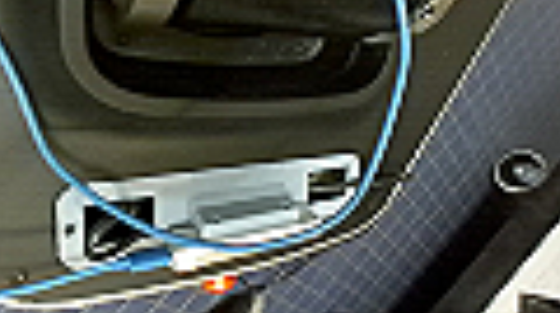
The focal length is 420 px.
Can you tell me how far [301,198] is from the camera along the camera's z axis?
1.053 ft

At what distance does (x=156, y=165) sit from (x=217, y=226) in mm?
52

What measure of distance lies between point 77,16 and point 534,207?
3.517ft

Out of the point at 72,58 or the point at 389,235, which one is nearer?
the point at 72,58

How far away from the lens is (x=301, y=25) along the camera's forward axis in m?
0.210

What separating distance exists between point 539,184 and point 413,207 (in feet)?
1.152

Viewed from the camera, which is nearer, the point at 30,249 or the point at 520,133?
the point at 30,249

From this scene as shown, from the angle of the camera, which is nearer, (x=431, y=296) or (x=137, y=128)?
(x=137, y=128)

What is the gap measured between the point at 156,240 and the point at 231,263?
65 mm

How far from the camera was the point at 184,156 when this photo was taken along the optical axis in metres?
0.262

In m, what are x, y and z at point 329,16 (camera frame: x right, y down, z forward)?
(0.025, -0.070, 0.206)

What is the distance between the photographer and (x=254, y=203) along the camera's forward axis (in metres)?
0.287

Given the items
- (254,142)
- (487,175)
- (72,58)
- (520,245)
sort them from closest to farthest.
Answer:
(72,58) → (254,142) → (520,245) → (487,175)

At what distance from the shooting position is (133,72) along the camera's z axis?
0.246 metres

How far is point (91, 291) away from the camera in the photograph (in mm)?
259

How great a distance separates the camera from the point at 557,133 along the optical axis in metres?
1.267

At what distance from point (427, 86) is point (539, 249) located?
78.4 cm

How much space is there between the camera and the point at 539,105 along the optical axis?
1.141m

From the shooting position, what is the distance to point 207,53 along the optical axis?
0.291 metres

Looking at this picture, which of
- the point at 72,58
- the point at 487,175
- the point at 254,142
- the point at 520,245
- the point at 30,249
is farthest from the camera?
the point at 487,175

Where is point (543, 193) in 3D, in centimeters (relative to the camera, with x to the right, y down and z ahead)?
(64.3, 9.1, 97.7)

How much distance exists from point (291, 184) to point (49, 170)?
0.511 ft

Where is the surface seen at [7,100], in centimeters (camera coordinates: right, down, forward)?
(-13.1, -2.7, 20.9)
